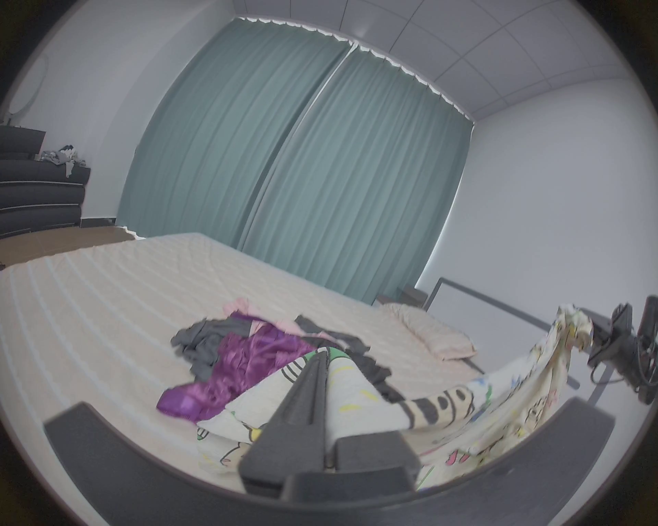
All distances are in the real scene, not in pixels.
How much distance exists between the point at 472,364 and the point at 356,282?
1.15 metres

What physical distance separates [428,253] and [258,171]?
1.79 m

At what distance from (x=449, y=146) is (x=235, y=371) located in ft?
8.04

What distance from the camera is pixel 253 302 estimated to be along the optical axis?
620 mm

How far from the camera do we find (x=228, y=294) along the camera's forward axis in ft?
1.93

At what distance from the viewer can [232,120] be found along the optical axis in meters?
1.19

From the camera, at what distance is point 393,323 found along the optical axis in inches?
43.47

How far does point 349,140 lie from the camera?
4.509 ft

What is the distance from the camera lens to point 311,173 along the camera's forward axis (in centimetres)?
139.5

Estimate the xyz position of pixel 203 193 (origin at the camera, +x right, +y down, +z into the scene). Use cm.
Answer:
(-108.8, -60.5, 129.0)

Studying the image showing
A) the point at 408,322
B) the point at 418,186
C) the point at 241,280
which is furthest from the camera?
the point at 418,186

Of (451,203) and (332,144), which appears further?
(451,203)

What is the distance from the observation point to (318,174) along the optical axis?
1406 mm

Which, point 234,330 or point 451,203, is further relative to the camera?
point 451,203

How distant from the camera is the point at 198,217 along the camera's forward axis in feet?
4.34

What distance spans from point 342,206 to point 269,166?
704mm

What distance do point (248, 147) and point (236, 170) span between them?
0.22 metres

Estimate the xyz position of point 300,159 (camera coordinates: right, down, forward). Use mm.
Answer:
(-238, -872, 1355)

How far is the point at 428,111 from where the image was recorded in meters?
1.40

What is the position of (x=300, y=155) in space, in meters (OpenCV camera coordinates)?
(-0.236, -0.906, 1.349)

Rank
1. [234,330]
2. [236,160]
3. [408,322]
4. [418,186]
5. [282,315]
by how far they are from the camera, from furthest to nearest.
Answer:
[418,186] → [236,160] → [408,322] → [282,315] → [234,330]

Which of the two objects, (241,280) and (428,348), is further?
(428,348)

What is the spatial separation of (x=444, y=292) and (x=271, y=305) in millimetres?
1378
